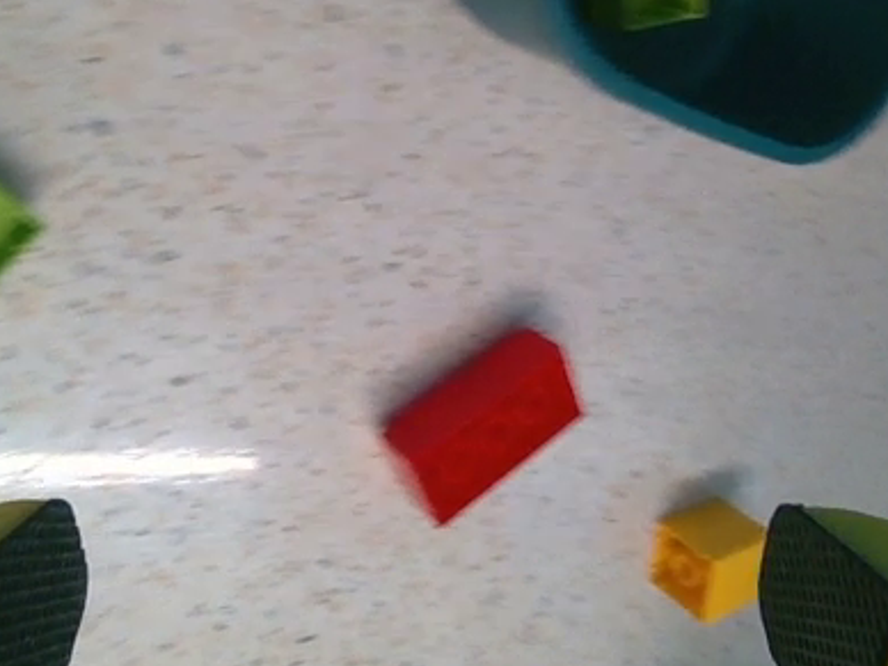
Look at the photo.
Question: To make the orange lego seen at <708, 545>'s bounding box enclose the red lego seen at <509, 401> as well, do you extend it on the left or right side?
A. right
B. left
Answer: B

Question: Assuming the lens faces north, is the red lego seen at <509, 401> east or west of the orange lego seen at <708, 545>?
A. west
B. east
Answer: A

